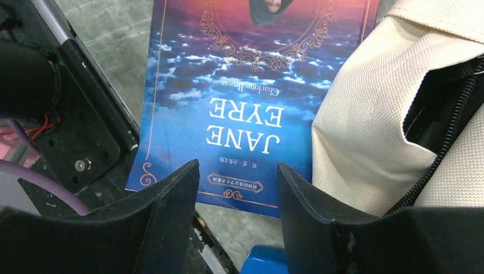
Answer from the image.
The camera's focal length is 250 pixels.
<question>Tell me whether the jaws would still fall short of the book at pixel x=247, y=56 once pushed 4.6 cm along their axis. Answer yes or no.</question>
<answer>Yes</answer>
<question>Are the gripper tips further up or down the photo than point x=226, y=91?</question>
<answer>Down</answer>
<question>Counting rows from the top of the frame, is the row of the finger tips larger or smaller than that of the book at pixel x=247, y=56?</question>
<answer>Larger</answer>
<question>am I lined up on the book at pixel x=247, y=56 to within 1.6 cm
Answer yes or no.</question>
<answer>No</answer>
